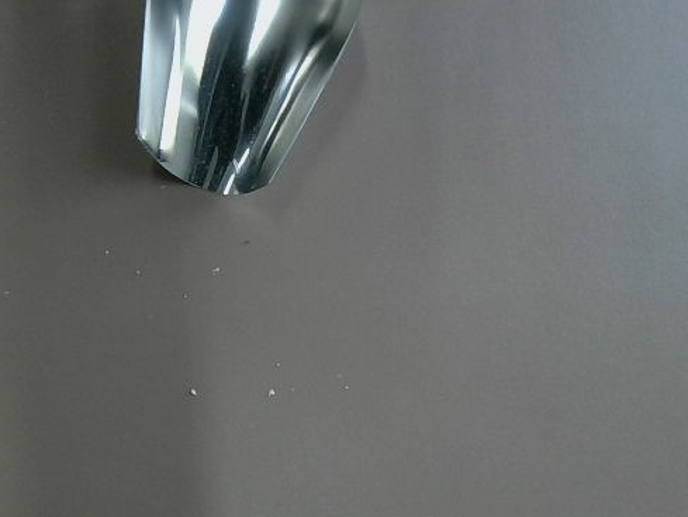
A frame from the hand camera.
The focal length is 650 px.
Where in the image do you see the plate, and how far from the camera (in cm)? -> No plate in view, so I can't say.
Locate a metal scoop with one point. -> (245, 41)
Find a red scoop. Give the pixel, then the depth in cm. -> The camera can't see the red scoop from here.
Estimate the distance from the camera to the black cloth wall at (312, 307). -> This image doesn't seem to have a black cloth wall in it.
